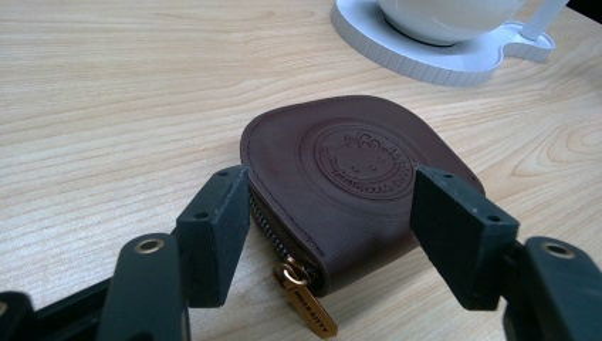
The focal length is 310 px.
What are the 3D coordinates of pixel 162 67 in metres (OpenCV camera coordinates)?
(-0.089, -0.067, 0.198)

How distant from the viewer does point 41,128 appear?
0.149m

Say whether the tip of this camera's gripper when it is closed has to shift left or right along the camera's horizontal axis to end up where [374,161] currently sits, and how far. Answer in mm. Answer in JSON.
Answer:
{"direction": "right", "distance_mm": 24}

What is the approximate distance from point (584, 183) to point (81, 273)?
295mm

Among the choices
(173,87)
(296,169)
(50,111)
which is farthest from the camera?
(173,87)

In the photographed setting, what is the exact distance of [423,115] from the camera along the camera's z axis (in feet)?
0.736

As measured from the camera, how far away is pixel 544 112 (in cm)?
26.5

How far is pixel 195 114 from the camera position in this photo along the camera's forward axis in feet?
0.582

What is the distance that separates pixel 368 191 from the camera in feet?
0.422

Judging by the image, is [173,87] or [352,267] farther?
[173,87]

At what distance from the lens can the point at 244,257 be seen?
0.131 metres

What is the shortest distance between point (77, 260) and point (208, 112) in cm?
9.8

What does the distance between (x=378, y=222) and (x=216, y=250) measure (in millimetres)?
70

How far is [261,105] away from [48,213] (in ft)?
0.394

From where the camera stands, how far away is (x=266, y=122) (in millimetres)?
143

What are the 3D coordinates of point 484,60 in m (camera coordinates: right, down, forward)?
(0.167, -0.100, 0.278)

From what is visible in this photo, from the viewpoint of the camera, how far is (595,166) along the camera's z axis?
8.94 inches

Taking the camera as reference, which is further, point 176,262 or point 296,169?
point 296,169

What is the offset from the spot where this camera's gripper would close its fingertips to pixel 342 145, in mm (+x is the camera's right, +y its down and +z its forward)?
(10, -19, 30)

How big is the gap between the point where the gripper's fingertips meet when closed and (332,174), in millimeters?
19

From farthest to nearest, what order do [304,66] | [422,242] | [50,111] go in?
1. [304,66]
2. [50,111]
3. [422,242]

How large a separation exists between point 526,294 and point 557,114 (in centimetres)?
28.3

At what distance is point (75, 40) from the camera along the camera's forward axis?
196 mm

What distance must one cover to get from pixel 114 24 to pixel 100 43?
0.026 metres

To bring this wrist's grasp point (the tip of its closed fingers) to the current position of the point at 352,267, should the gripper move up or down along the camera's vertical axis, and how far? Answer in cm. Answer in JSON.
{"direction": "down", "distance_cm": 2.7}

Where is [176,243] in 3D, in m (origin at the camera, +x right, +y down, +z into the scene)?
(-0.028, 0.016, 0.068)

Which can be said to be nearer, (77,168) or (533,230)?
(77,168)
